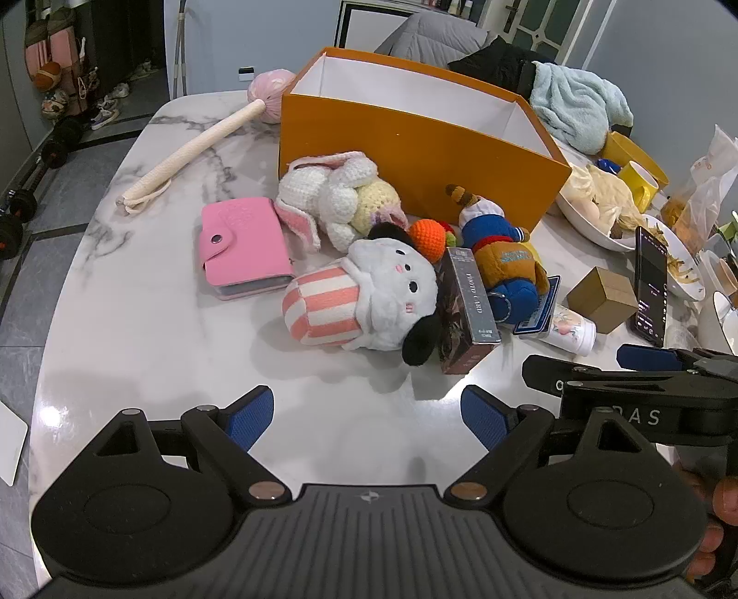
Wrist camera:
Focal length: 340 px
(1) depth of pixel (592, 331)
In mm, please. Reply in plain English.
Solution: Looking through the camera, pixel (592, 331) is about 284 mm away.
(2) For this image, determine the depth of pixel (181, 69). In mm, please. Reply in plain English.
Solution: The distance between the camera and pixel (181, 69) comes out to 1237 mm.
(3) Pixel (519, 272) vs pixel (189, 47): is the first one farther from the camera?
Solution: No
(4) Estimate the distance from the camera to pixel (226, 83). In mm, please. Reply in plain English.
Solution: As far as I can tell, pixel (226, 83) is 1459 mm from the camera.
